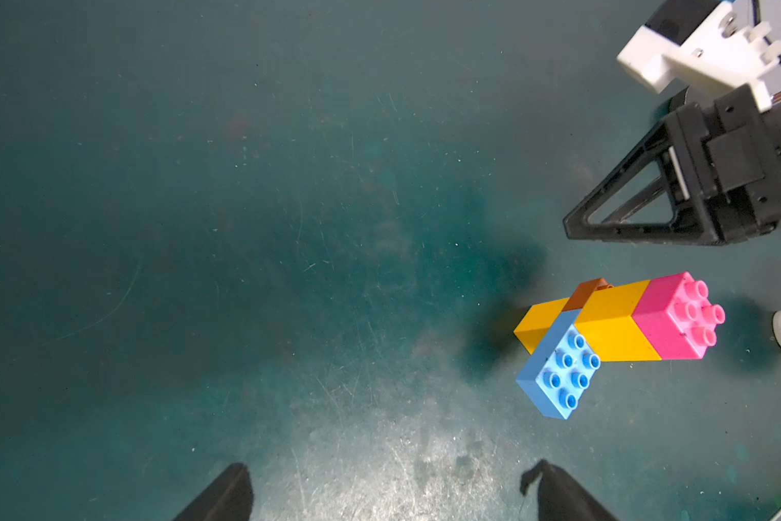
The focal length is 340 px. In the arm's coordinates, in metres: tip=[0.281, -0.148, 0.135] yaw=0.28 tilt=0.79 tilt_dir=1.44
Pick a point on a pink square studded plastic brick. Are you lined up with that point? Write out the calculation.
Pink square studded plastic brick: pixel (675, 315)
Spot straight below the gripper: (318, 432)
Gap right in the picture ≈ 0.159 m
Gap up in the picture ≈ 0.057 m
Picture right, in the arm's axes = (cos(yaw), sin(yaw)) = (cos(0.28), sin(0.28)) = (0.961, 0.276)
Picture up, in the arm's axes = (-sin(yaw), cos(yaw)) = (-0.276, 0.961)
Move = gap right * picture right + gap up * picture up = 0.159 * (0.961, 0.276) + 0.057 * (-0.276, 0.961) = (0.137, 0.099) m
New position = tip + move = (0.281, -0.148) + (0.137, 0.099) = (0.418, -0.049) m
Distance to move = sqrt(0.137^2 + 0.099^2) = 0.169 m
Lined up (within 0.02 m)? 0.169 >= 0.02, so no
